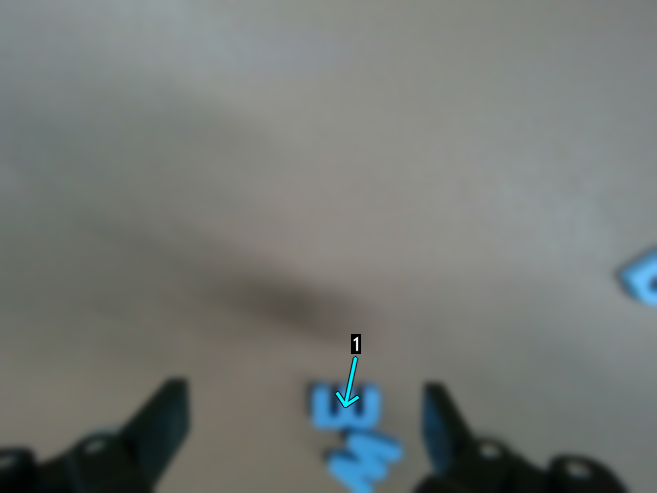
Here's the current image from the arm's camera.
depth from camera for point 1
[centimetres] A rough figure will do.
22
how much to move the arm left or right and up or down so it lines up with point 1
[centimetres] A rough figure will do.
right: 2 / down: 3
